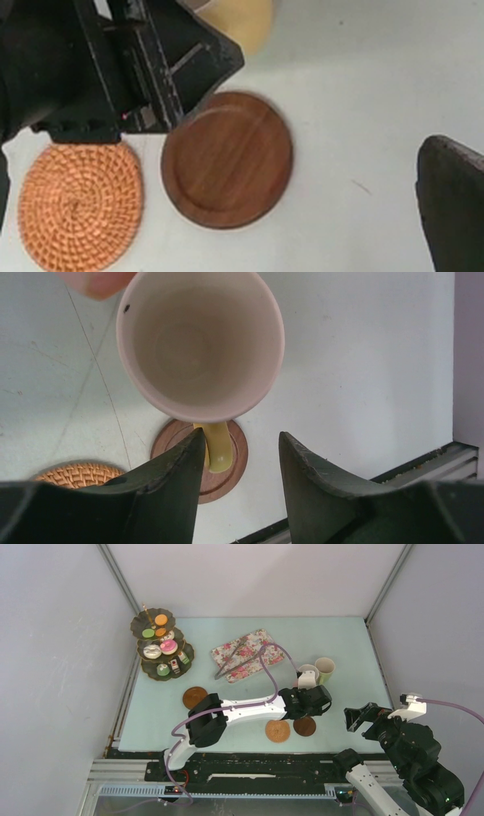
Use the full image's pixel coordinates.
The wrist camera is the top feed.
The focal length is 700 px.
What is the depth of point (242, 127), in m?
0.46
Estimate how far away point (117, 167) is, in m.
0.48
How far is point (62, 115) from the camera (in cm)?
31.4
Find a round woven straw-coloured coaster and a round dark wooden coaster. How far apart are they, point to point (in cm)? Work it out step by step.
Round woven straw-coloured coaster: at (79, 208), depth ≈ 48.0 cm
Round dark wooden coaster: at (225, 160), depth ≈ 45.3 cm
Gap across the image ≈ 10.6 cm
Depth gap = 48.0 − 45.3 = 2.7 cm
Total distance = √(gap across the image² + depth gap²) = √(10.6² + 2.7²) = 10.9 cm
